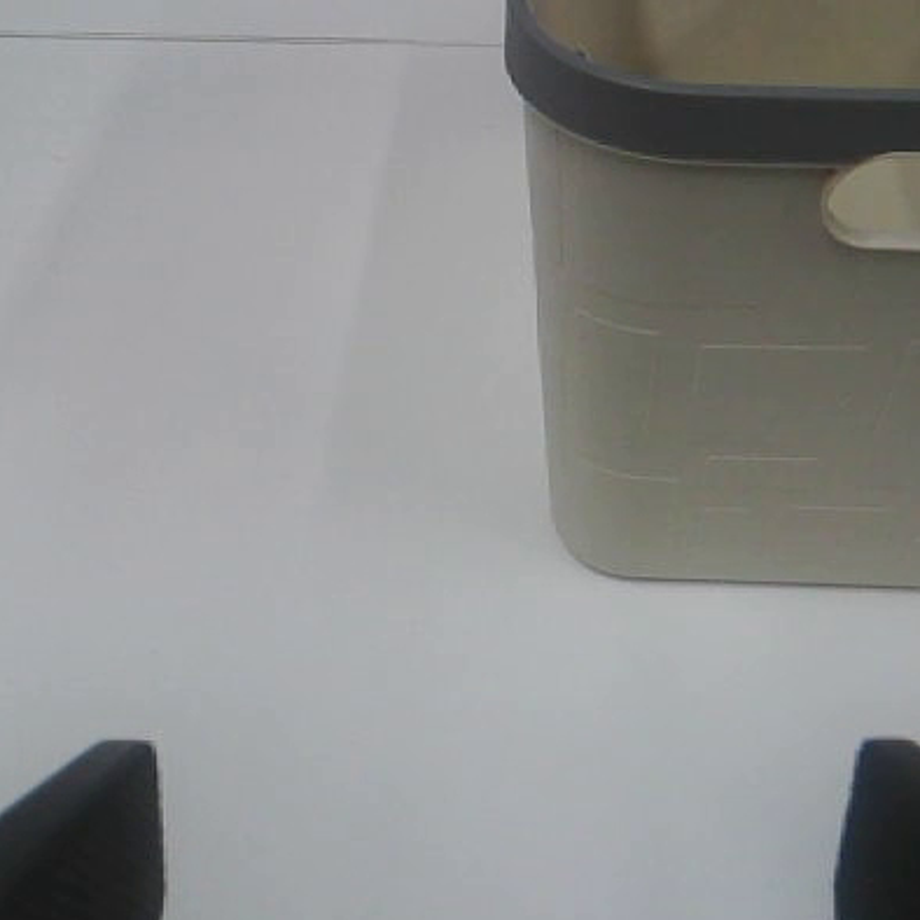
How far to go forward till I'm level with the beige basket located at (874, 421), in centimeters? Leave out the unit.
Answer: 23.7
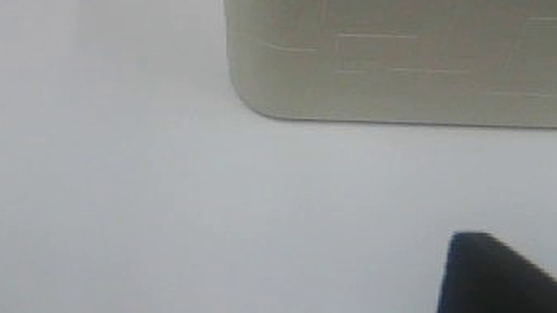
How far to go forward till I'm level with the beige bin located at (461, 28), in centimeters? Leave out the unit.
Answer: 24.4
